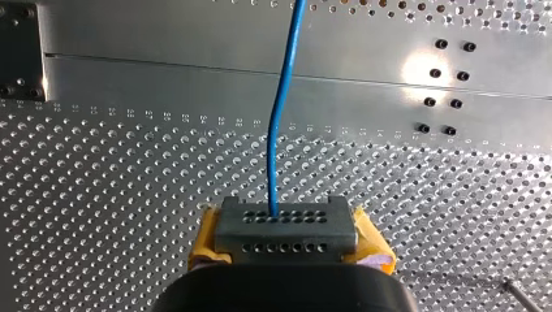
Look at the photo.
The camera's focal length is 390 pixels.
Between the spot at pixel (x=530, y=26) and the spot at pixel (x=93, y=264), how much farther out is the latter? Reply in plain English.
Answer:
Estimated 8.9 cm.
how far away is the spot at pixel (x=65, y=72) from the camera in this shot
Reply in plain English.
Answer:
Depth: 42.2 cm.
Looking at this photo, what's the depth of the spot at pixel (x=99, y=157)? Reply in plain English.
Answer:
Approximately 45.1 cm.
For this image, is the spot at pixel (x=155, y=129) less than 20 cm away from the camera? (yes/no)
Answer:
no
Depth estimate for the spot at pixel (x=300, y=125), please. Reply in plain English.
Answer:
The camera is 44.0 cm from the spot at pixel (x=300, y=125).
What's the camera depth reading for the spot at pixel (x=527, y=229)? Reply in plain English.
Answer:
48.3 cm, roughly.
